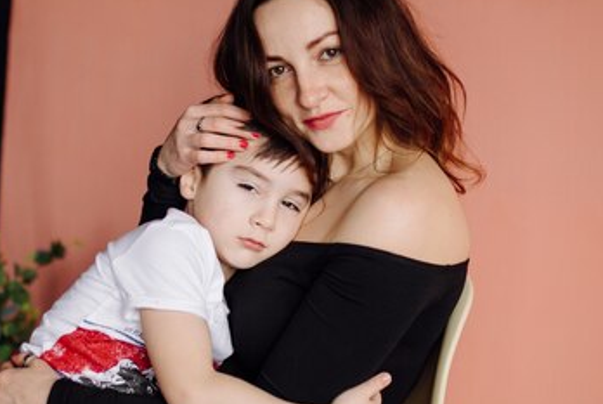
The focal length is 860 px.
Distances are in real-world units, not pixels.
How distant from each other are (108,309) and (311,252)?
341mm

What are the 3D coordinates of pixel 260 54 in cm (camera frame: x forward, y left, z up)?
(150, 7, 26)

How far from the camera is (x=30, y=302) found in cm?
244

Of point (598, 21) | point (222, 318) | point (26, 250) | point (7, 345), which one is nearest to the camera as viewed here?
point (222, 318)

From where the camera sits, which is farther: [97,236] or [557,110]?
[97,236]

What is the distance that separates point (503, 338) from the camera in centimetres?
202

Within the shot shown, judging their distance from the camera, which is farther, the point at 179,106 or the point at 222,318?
the point at 179,106

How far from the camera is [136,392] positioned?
4.49ft

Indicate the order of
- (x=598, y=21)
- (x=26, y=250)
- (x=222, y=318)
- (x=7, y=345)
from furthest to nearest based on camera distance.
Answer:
(x=26, y=250), (x=7, y=345), (x=598, y=21), (x=222, y=318)

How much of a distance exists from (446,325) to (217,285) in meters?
0.37

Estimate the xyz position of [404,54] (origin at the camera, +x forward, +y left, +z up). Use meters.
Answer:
(1.45, -0.17, 0.25)

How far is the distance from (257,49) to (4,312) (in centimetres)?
120

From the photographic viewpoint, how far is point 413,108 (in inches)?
58.2

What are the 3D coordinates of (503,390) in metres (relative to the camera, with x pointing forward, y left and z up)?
(2.02, -0.48, -0.45)

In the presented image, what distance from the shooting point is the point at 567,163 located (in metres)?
1.93

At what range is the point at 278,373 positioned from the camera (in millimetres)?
1266

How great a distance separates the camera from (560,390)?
197 centimetres

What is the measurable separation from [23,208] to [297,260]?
153 centimetres

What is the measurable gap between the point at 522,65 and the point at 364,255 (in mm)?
903

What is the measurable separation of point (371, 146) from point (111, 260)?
50 cm

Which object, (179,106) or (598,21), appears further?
(179,106)

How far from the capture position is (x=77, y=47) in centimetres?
251

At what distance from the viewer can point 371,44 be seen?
1.41 meters
